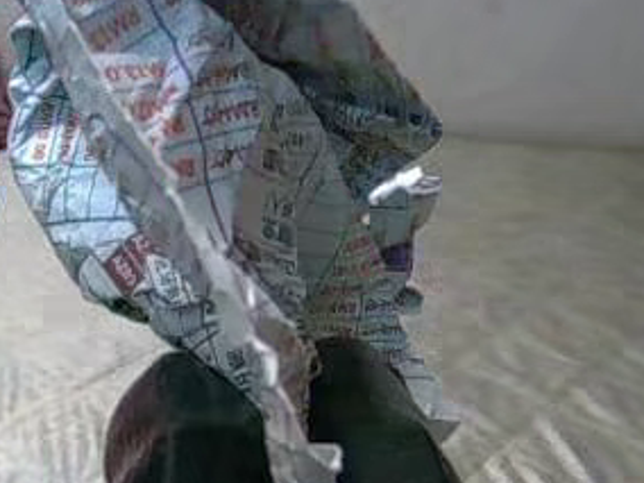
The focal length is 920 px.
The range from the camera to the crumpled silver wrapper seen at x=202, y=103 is 82 mm.
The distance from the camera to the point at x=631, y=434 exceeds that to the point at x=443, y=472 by 732 mm.
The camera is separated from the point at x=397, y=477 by 67 mm.
